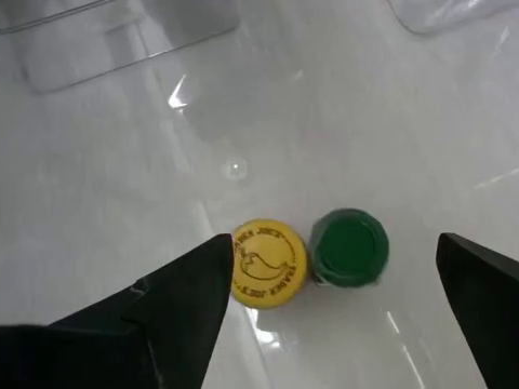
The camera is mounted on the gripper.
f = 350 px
If this image were shown on a transparent display and viewed from its front, is the yellow-lidded jar near column 267, row 263 to the right or left of the green-lidded jar near column 349, row 249? left
Suppose a bug flipped the camera feed horizontally. Would the yellow-lidded jar near column 267, row 263 then show up to the left or right of the green-lidded jar near column 349, row 249? right
